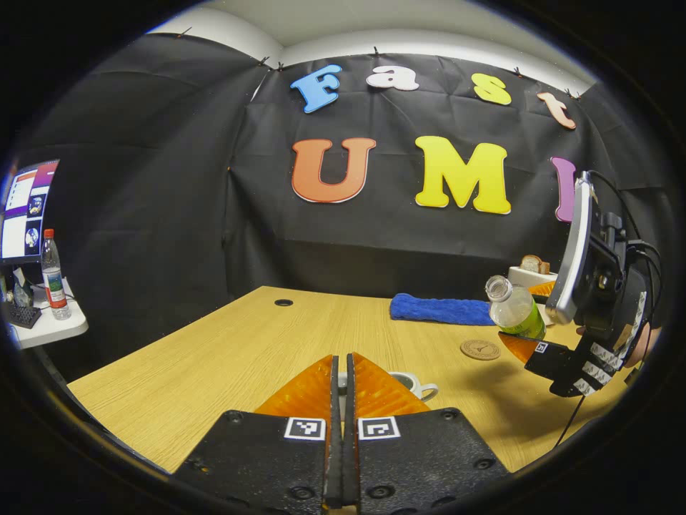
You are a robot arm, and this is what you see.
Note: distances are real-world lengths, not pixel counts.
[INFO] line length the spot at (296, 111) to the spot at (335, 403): 1.070 m
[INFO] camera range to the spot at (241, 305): 0.582 m
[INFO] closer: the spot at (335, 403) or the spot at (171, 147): the spot at (335, 403)
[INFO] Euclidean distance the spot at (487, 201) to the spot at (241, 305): 0.837 m
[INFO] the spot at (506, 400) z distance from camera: 0.193 m
